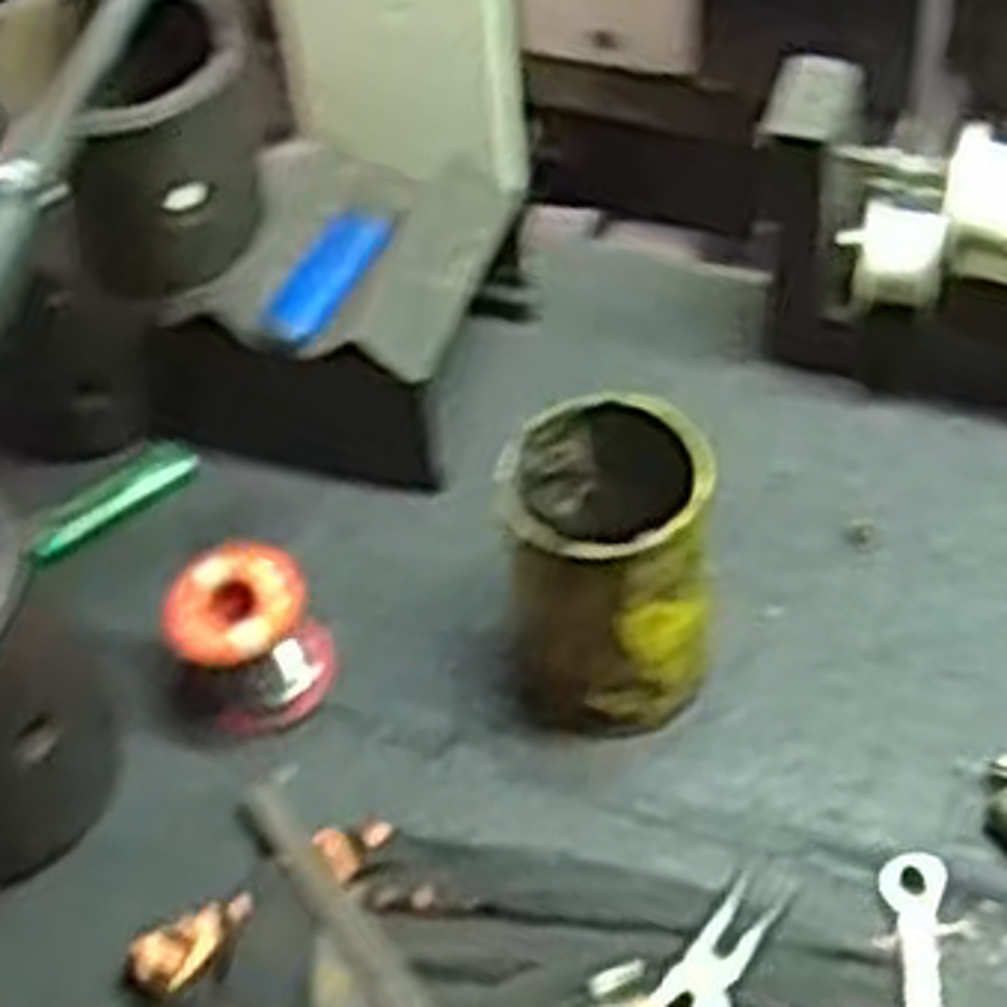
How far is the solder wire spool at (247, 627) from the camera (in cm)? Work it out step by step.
Edge pixels: (244, 540), (244, 738)
Actual span ≈ 7.7 cm
Span in pixels = 738 - 540 = 198 px
Focal length ≈ 2000 px
Depth = focal length × actual span / span in pixels = 2000 × 7.7 / 198 = 77.8 cm
